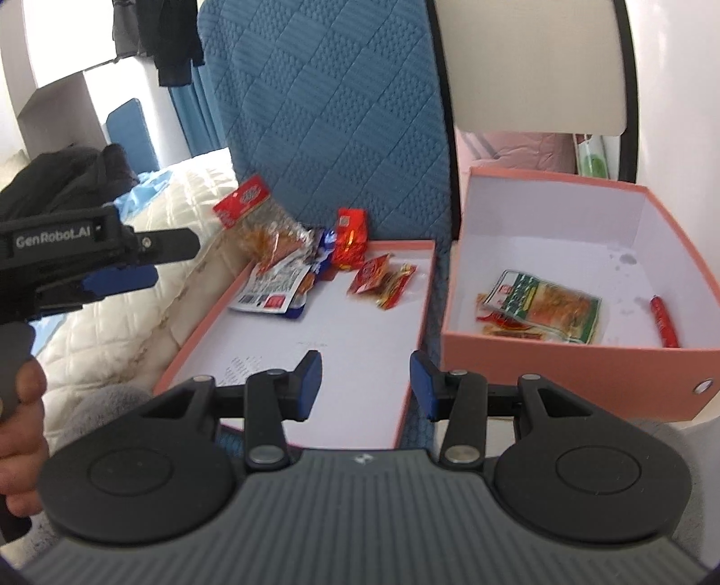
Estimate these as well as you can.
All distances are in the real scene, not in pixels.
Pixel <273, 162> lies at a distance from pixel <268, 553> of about 20.8in.
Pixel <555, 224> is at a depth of 17.4in.
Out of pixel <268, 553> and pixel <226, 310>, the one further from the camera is pixel <226, 310>.
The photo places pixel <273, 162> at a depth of 19.3in.
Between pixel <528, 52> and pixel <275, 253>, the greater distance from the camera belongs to pixel <275, 253>.
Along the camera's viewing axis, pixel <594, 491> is 1.6in out.
